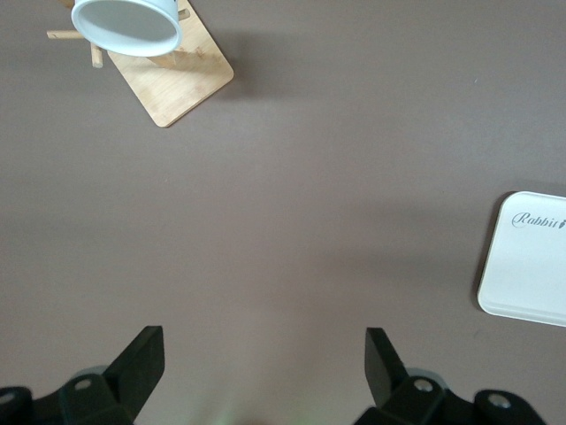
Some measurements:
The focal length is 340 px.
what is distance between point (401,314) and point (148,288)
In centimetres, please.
Straight line: 47.4 centimetres.
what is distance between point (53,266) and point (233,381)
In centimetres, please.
Straight line: 40.9 centimetres.
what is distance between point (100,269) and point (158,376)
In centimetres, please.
Straight line: 58.3 centimetres.
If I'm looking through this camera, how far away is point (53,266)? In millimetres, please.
Looks like 649 millimetres.
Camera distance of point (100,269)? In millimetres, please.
About 644 millimetres from the camera.
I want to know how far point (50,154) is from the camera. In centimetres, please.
The camera is 61.4 centimetres from point (50,154).
